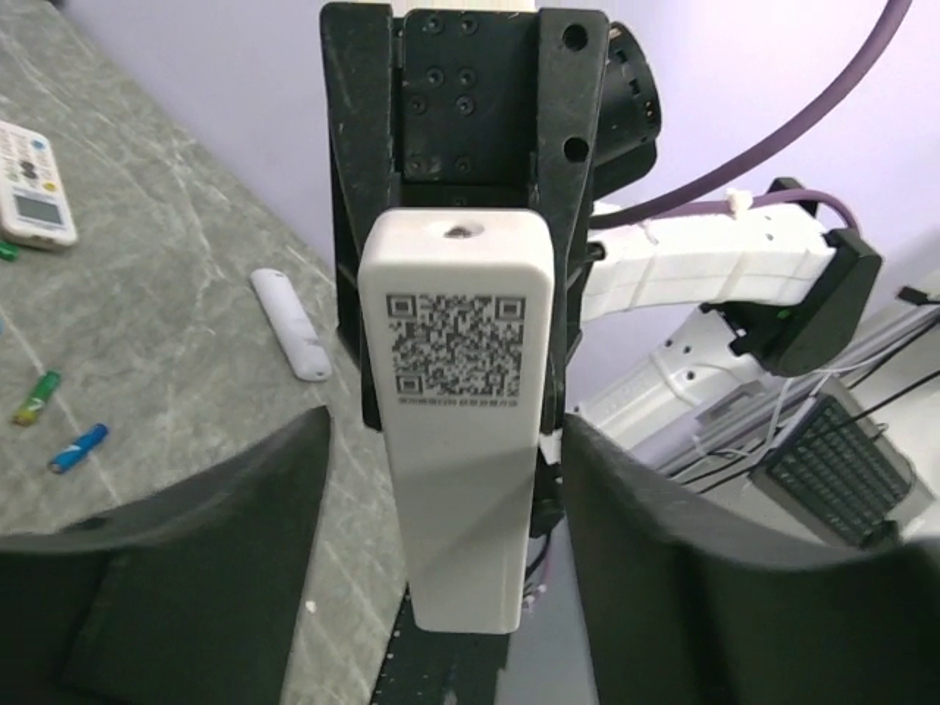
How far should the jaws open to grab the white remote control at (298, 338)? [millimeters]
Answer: About 37 millimeters
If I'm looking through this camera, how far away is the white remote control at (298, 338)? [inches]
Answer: About 23 inches
